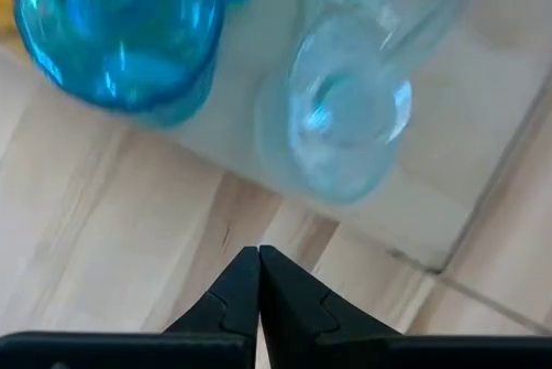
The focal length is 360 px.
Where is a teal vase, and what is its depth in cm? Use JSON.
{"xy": [122, 50], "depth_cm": 9.7}
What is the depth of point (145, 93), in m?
0.109
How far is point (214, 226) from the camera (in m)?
0.247
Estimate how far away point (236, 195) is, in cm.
24.5
